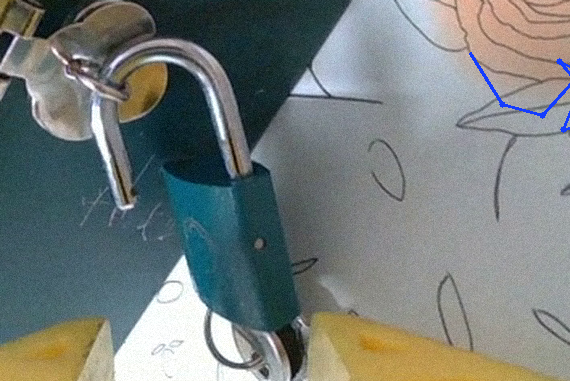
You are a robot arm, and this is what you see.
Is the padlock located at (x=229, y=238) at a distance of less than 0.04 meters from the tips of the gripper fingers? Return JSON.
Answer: {"result": true}
